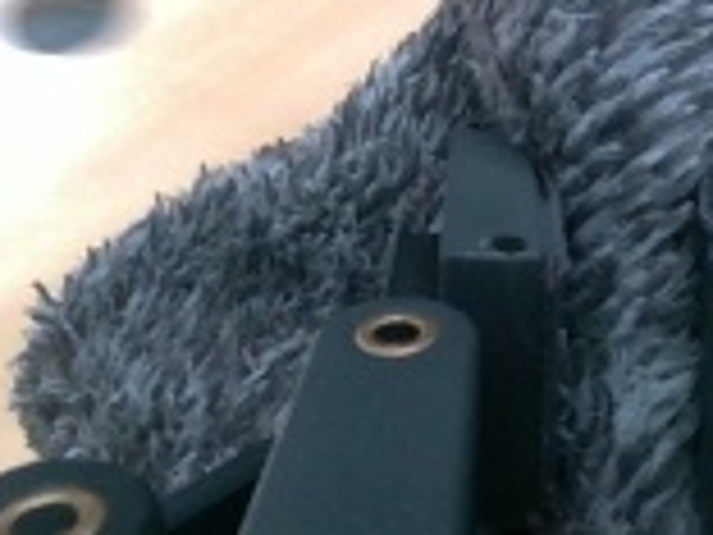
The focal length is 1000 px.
Hey, which is nearer the camera, pixel 349,377 or pixel 230,70? Answer: pixel 349,377
Hey, which is nearer the camera, pixel 619,349 or pixel 203,84? Answer: pixel 619,349
Hey, which is nearer the camera, pixel 450,208 or pixel 285,486? Answer: pixel 285,486
Give the depth of pixel 194,528 relative to the camera. I need it in centimetres. Leave out the unit. Answer: 7.7
How far apart are pixel 349,377 and pixel 230,70 in real space, point to point, in centimetres? Leave out the unit. Answer: 33.0
